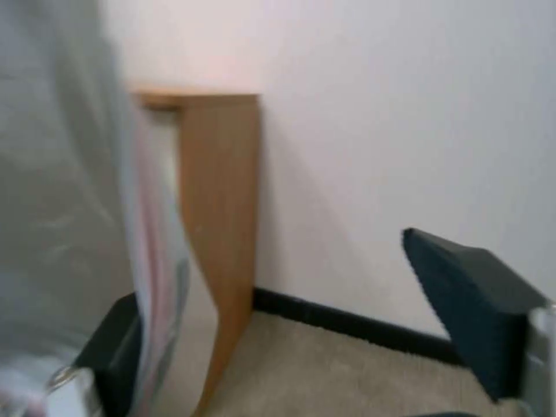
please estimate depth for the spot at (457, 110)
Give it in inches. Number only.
22.4

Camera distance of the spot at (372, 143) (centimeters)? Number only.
63.0

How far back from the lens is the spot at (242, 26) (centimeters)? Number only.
65.4

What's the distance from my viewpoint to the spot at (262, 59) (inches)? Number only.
25.9

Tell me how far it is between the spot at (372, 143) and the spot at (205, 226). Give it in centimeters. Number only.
38.8

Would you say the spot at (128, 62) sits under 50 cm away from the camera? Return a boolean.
False

